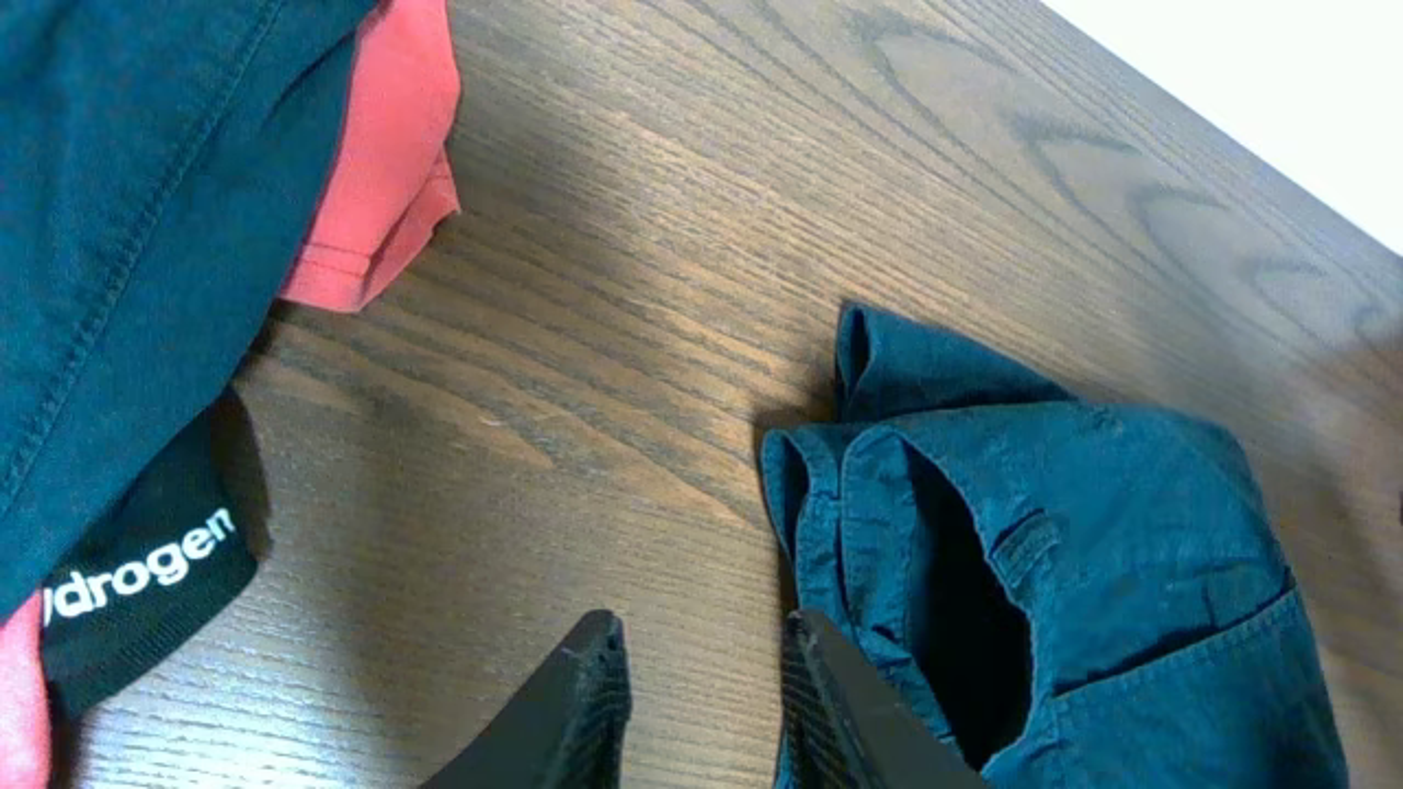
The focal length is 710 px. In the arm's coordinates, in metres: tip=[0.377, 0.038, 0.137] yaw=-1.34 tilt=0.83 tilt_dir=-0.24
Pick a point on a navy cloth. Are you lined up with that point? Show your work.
Navy cloth: pixel (172, 97)
Spot straight below the gripper: (496, 610)
Offset right in the image ≈ -0.097 m
Offset up in the image ≈ 0.124 m
Image right, in the arm's axes = (cos(yaw), sin(yaw)) = (cos(-1.34), sin(-1.34)) = (0.229, -0.973)
Image up, in the arm's axes = (-sin(yaw), cos(yaw)) = (0.973, 0.229)
Move = offset right × image right + offset up × image up = -0.097 × (0.229, -0.973) + 0.124 × (0.973, 0.229) = (0.098, 0.123) m
Target = tip + move = (0.377, 0.038) + (0.098, 0.123) = (0.475, 0.161) m
Length of the move = √(0.098² + 0.123²) = 0.157 m
Lined up (within 0.02 m)? 0.157 ≥ 0.02, so no
